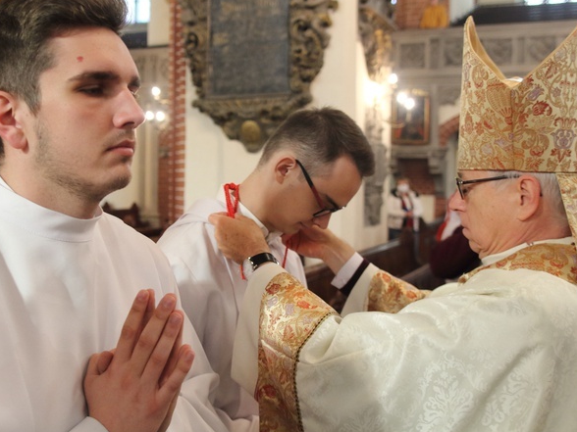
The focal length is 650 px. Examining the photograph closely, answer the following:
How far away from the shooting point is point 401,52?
13.7 meters

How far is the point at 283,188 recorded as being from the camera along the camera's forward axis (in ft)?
7.61

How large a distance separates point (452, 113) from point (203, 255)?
12.2m

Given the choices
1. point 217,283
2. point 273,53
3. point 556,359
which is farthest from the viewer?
point 273,53

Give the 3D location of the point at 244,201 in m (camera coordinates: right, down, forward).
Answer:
(-0.16, -0.05, 2.35)

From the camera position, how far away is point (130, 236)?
1646 millimetres

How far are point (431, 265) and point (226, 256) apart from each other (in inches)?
69.0

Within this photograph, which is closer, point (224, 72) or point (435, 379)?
point (435, 379)

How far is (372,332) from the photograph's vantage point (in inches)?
68.9

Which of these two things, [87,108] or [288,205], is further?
[288,205]

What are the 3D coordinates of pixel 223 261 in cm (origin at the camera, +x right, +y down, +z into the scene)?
(-22, 15, 221)

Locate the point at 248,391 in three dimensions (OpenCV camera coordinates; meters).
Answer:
(-0.12, 0.54, 1.99)

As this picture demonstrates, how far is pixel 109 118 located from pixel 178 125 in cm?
564

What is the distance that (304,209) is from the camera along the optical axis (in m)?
2.34

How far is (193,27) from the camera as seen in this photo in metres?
6.48

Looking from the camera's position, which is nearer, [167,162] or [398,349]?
[398,349]

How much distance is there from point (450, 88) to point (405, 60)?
3.69ft

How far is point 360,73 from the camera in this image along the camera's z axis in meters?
6.41

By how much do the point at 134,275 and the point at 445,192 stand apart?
13.4 meters

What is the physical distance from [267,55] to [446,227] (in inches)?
103

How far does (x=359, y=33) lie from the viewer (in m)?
6.37

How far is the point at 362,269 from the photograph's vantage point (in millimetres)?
2780

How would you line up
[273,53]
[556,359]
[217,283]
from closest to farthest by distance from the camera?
[556,359] → [217,283] → [273,53]
